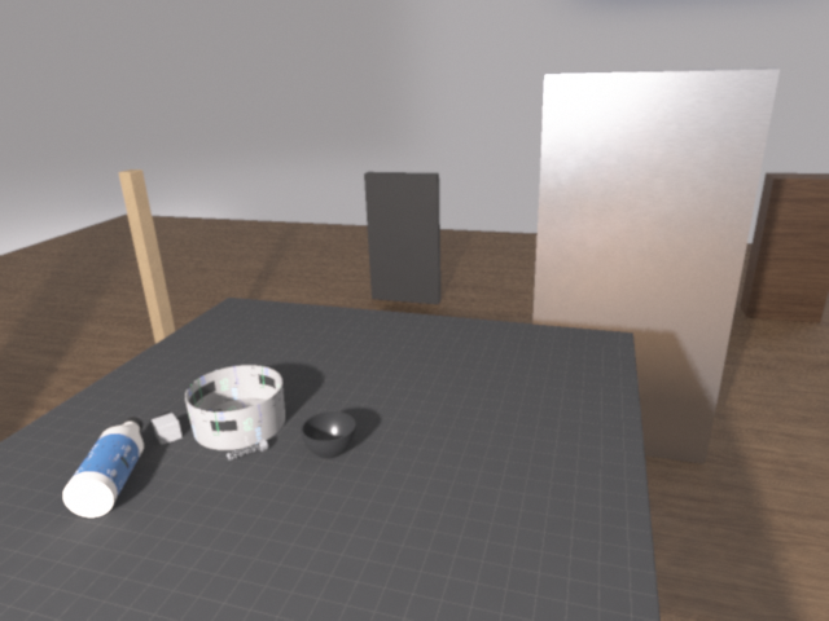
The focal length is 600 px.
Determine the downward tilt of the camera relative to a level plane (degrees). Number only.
23
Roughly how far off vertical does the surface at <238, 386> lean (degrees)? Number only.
2
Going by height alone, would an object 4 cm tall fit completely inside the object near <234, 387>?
yep
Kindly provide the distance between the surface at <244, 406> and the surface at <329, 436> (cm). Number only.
20
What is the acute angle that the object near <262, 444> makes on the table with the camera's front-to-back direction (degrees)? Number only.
57
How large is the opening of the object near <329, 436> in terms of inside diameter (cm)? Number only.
8
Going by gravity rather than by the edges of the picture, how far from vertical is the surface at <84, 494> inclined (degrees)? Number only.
0
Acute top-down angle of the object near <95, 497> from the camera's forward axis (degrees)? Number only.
5
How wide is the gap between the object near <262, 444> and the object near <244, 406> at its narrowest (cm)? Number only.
1
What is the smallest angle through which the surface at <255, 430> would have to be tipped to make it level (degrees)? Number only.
88
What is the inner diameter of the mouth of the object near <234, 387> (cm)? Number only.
15
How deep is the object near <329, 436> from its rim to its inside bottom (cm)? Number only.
4
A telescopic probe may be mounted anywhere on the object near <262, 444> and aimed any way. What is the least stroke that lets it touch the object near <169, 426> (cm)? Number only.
12
